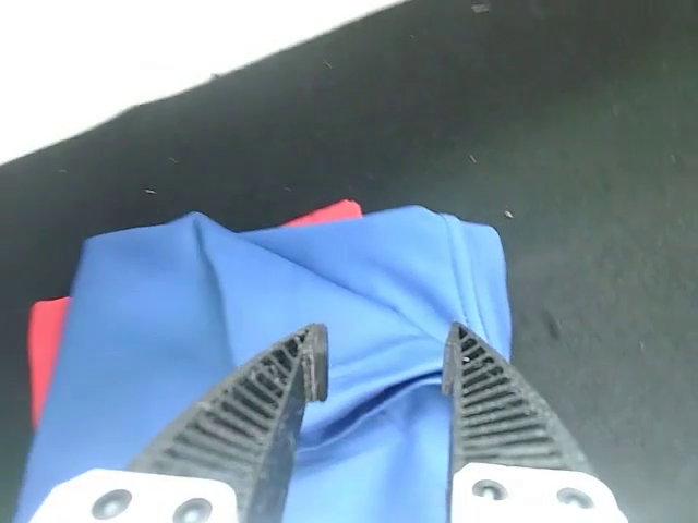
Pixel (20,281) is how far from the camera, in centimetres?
25.2
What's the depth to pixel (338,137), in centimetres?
25.3
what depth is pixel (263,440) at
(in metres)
0.088
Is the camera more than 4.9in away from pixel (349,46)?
yes
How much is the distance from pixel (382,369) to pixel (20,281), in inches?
7.6
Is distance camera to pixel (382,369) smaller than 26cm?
yes
